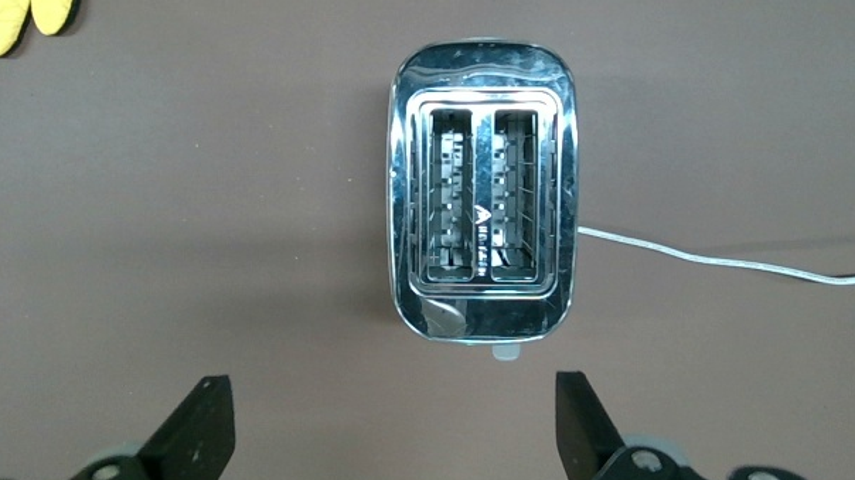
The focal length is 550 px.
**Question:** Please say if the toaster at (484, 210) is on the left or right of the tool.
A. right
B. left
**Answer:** A

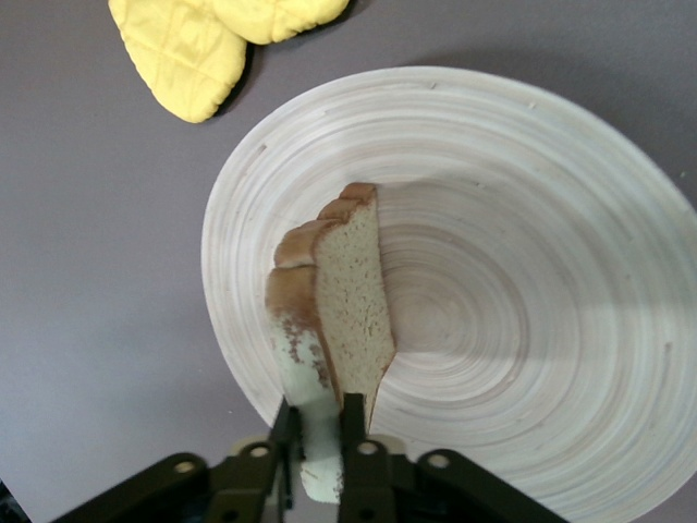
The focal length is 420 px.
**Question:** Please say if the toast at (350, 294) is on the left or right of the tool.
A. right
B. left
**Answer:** A

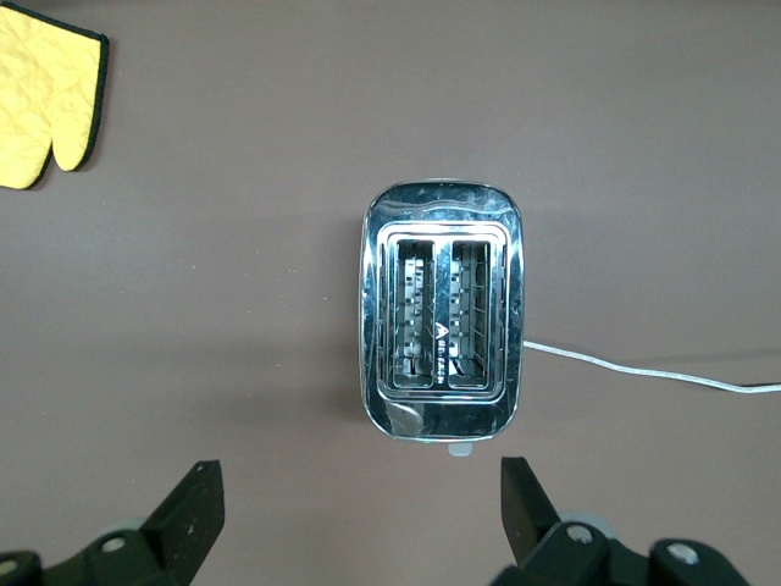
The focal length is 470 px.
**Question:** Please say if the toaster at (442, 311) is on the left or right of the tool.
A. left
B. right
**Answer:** B

